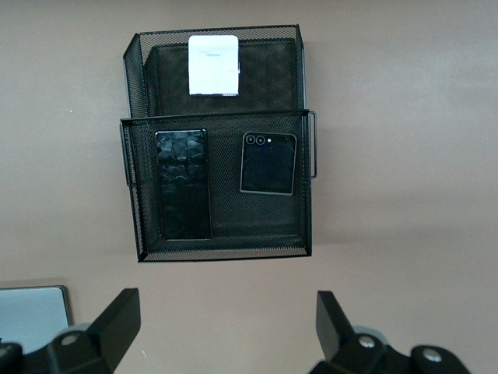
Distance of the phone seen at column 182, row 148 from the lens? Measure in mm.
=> The phone seen at column 182, row 148 sits about 419mm away.
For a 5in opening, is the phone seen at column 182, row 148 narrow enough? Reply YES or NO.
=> YES
